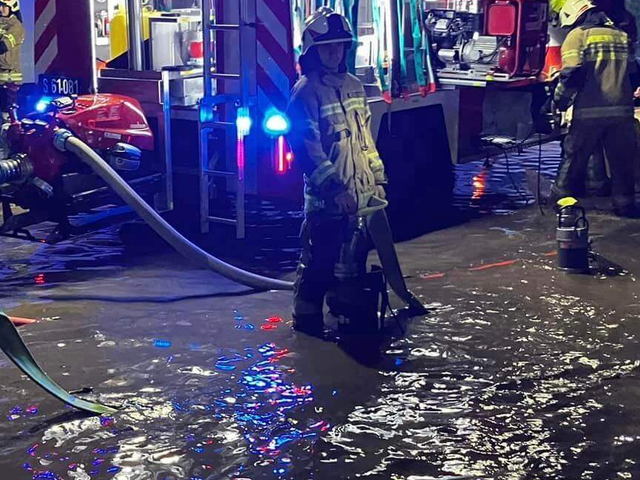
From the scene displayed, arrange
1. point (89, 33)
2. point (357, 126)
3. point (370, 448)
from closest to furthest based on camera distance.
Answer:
point (370, 448) < point (357, 126) < point (89, 33)

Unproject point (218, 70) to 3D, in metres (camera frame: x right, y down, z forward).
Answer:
(-0.73, -1.22, 8.74)

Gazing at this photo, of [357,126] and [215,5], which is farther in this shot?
[215,5]

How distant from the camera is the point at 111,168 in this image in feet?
25.7

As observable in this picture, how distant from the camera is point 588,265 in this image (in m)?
7.94

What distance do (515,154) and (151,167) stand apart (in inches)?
194

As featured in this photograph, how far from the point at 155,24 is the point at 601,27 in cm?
352

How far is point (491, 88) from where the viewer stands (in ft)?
36.5

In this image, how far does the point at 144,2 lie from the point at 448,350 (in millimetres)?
4901

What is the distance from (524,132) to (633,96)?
1919 millimetres

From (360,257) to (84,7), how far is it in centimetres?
443

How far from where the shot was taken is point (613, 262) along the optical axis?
26.8ft

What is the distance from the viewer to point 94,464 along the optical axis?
4.71 meters

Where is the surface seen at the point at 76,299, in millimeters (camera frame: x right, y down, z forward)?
(-1452, 352, 7201)

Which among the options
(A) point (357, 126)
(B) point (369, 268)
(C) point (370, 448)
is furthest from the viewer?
(B) point (369, 268)

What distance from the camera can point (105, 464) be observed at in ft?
15.4

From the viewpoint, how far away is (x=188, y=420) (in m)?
5.20

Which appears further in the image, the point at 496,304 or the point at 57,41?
the point at 57,41

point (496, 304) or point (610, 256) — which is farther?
point (610, 256)

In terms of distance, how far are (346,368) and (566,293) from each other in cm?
200

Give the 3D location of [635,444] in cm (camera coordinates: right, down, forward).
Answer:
(126, 82, 500)

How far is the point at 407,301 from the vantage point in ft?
22.1

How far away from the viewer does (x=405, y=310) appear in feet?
22.6
